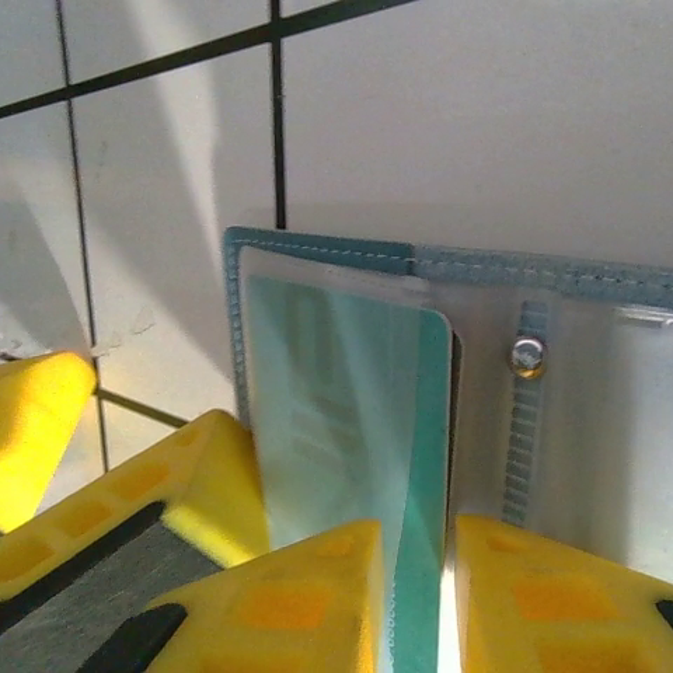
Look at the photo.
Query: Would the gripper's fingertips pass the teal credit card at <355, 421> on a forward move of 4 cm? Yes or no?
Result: yes
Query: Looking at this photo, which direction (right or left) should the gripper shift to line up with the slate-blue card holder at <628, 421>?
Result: right
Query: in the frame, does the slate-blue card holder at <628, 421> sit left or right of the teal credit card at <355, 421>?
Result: right
